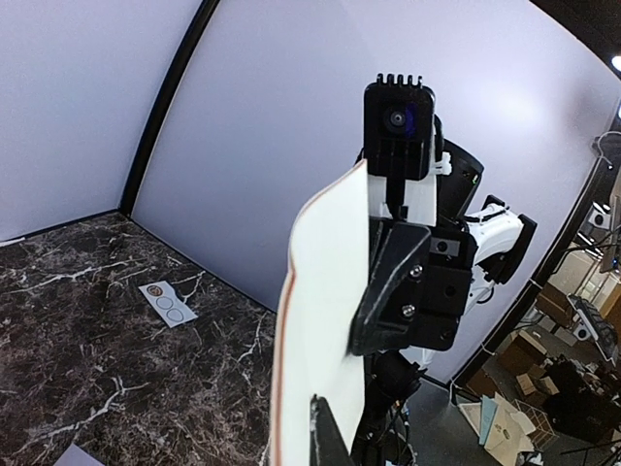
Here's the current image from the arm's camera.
1. Estimate the distance between the camera and the small white sticker sheet seen at column 164, row 301.
approx. 59 cm
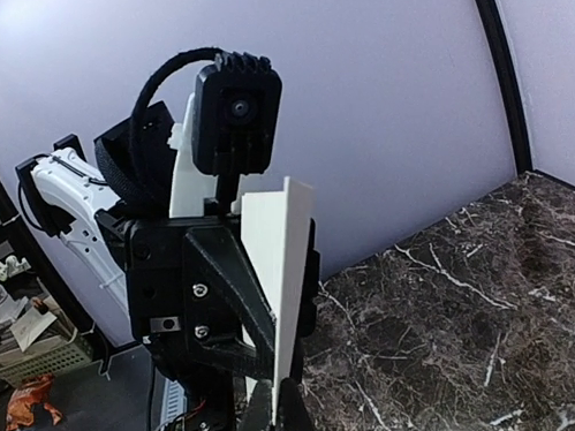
2. Estimate the distance between the camera and the letter seen at column 282, row 262.
approx. 12 cm
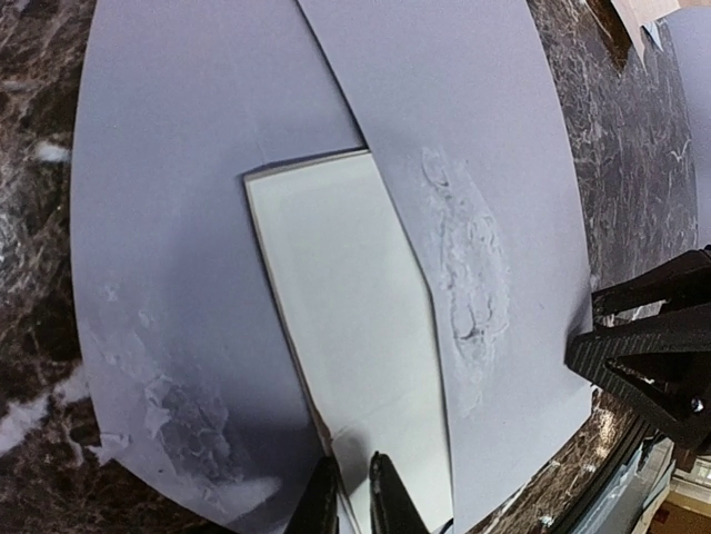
3. Estimate the distance between the camera and the spot at column 327, row 318.
approx. 9 cm
